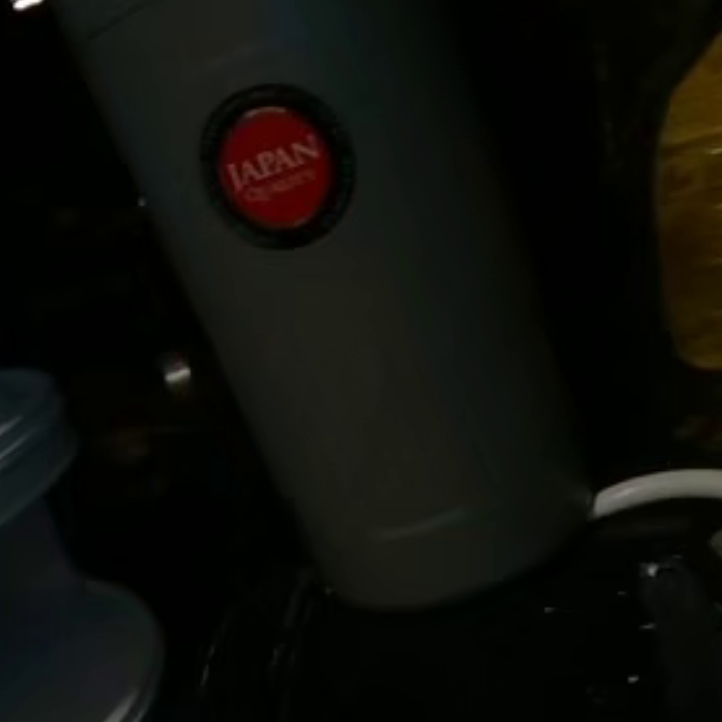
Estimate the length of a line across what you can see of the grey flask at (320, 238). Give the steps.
Actual size ≈ 10.9 cm
Edge pixels: (192, 299), (491, 159)
Apparent size = √((491 - 192)² + (299 - 159)²) = 330 px
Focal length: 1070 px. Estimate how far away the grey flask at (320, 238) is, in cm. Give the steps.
Depth = focal length · actual size / apparent size = 1070 · 10.9 / 330 = 35.3 cm
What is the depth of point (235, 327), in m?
0.351
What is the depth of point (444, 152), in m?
0.333
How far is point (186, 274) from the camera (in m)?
0.356
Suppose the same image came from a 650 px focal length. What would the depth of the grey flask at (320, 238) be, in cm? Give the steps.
Depth = focal length · actual size / apparent size = 650 · 10.9 / 330 = 21.5 cm
